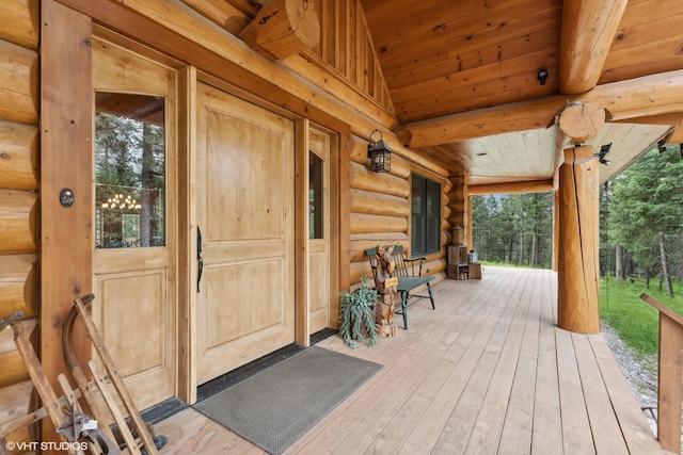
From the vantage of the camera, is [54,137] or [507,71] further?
[507,71]

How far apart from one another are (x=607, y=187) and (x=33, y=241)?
67.4ft

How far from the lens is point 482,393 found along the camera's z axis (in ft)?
6.84

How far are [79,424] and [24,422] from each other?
18 centimetres

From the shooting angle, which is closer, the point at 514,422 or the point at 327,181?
the point at 514,422

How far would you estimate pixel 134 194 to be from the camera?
180cm

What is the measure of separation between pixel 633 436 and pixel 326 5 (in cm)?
427

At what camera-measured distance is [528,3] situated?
117 inches

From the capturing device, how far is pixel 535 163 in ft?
21.0

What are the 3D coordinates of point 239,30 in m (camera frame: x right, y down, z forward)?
(-0.76, -1.47, 2.18)

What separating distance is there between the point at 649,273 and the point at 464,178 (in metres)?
13.3

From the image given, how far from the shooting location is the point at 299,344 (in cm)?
290

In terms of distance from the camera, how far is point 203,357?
214 centimetres

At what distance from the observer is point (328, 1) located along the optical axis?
3.17 m

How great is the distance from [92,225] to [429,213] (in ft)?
18.5

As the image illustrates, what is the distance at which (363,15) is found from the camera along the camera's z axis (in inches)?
144

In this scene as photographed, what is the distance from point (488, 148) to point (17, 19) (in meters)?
5.61

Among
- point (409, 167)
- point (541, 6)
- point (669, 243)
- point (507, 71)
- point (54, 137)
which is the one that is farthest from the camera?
point (669, 243)

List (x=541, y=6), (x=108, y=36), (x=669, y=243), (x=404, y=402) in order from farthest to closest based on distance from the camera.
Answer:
(x=669, y=243) > (x=541, y=6) > (x=404, y=402) > (x=108, y=36)

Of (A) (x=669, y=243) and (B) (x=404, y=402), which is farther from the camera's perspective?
(A) (x=669, y=243)

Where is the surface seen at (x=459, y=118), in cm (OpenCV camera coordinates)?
(165, -152, 408)

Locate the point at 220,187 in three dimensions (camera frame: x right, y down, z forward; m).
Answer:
(-0.94, -0.31, 2.27)

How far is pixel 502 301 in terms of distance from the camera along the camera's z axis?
15.7 feet
